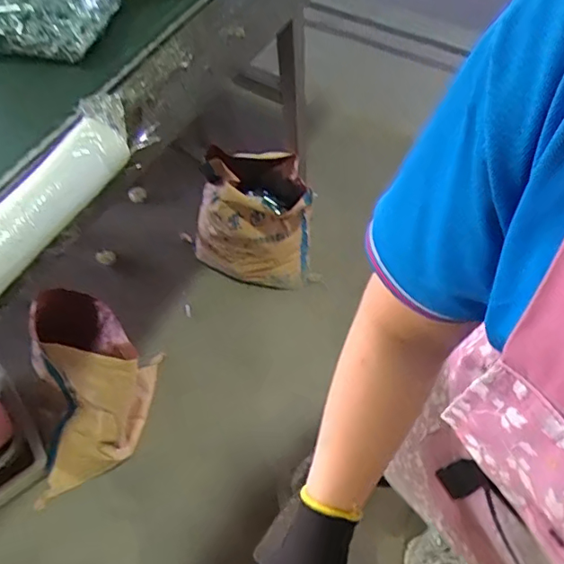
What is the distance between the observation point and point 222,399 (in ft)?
4.827

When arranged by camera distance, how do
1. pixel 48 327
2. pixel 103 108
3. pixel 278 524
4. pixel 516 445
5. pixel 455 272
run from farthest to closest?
pixel 48 327 → pixel 278 524 → pixel 103 108 → pixel 455 272 → pixel 516 445

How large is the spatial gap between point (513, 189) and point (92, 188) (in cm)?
53.7

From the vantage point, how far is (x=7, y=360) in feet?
4.238

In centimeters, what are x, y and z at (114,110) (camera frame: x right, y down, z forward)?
(-20.1, -20.6, 64.3)

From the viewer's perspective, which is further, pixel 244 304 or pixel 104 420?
pixel 244 304

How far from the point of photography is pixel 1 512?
4.187ft

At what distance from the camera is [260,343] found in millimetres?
1498

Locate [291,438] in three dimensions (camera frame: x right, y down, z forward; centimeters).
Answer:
(2.7, 45.6, 155.6)

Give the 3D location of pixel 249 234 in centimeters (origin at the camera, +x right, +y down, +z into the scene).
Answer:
(-8.0, -11.5, 130.3)

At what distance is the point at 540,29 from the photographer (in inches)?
8.23

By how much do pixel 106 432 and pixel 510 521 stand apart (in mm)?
970

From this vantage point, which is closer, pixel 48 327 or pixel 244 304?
pixel 48 327

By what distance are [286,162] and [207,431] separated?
0.746 m

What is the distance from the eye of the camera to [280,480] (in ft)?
5.000

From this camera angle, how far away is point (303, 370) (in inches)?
61.66

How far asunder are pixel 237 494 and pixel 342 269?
0.706 m

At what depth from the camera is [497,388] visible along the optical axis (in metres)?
0.246

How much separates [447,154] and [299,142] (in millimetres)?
1073

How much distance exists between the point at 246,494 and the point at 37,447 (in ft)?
1.841

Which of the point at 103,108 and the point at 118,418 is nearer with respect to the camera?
the point at 103,108

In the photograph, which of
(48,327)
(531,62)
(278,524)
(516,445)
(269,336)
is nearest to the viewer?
(531,62)

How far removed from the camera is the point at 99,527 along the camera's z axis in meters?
1.326
